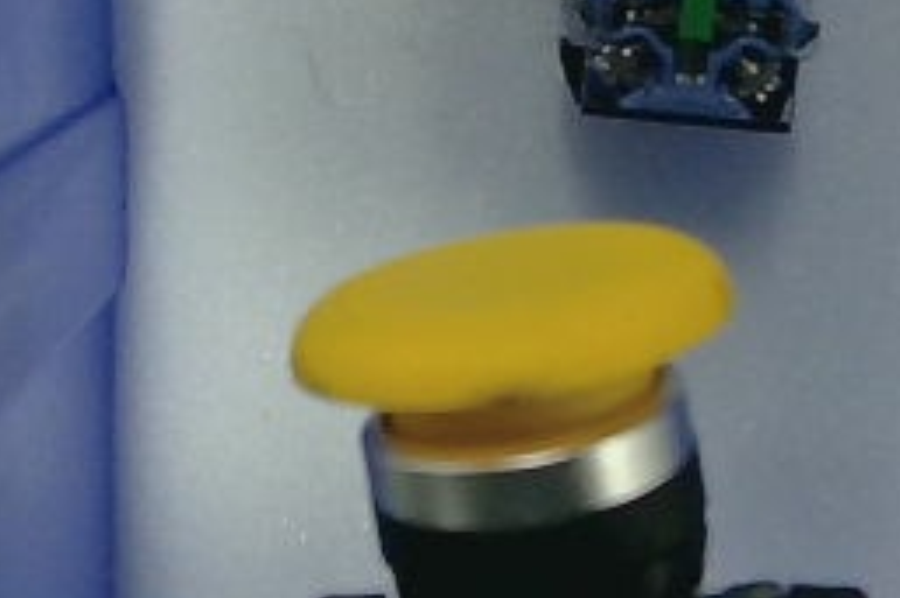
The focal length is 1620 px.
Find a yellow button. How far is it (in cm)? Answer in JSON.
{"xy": [541, 323], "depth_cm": 14.3}
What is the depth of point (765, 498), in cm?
28.1
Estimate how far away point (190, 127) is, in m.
0.269
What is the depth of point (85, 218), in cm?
24.4
